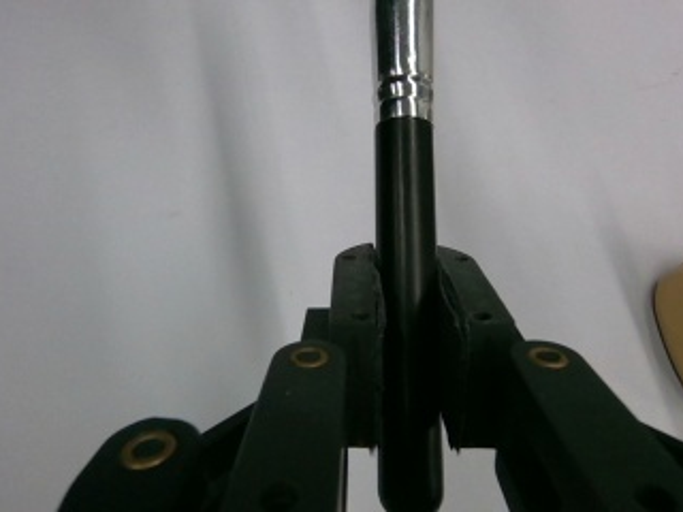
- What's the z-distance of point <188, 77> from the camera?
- About 19.2 cm.
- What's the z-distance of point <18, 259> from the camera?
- About 15.6 cm.
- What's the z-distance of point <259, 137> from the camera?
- About 19.5 cm.
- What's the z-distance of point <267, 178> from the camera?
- About 19.1 cm.
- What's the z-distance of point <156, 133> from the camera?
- About 18.2 cm.
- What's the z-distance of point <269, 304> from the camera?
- About 17.7 cm.
